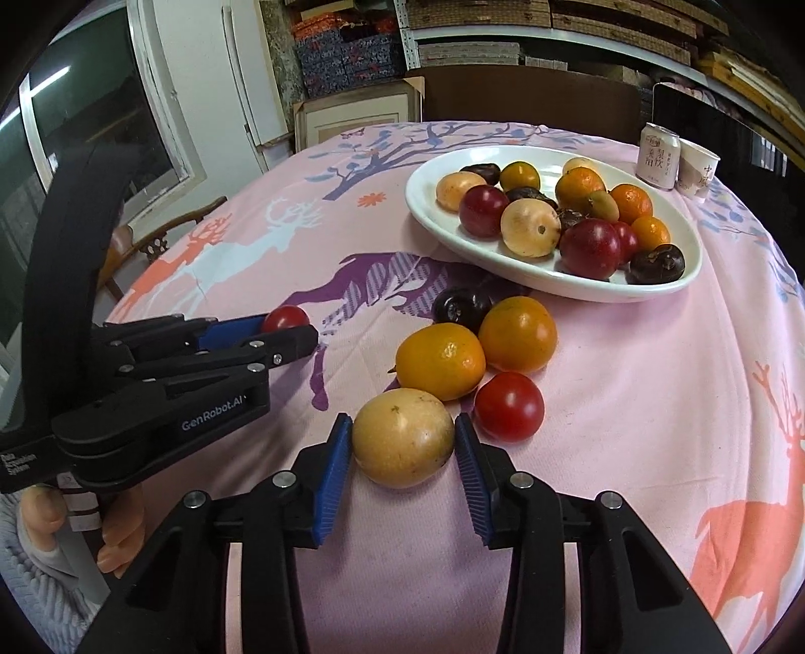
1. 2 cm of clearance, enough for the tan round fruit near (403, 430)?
No.
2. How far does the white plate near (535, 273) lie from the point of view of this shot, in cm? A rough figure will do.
14 cm.
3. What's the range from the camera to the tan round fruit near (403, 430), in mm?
102 mm.
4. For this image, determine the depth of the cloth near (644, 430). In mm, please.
115 mm.
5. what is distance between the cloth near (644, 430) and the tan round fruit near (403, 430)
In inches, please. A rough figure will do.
5 in.
